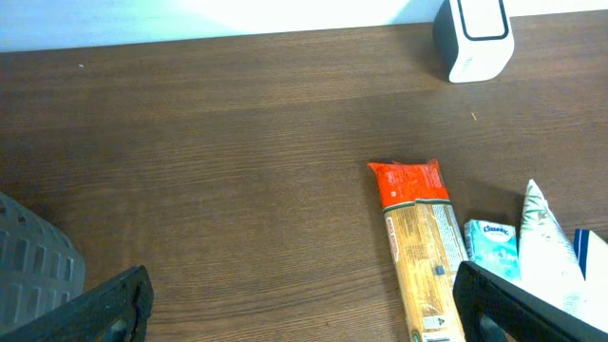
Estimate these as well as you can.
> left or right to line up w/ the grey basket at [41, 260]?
left
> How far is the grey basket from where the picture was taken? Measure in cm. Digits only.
24.9
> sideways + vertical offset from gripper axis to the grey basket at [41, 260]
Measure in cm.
left by 21.5 / down by 10.3
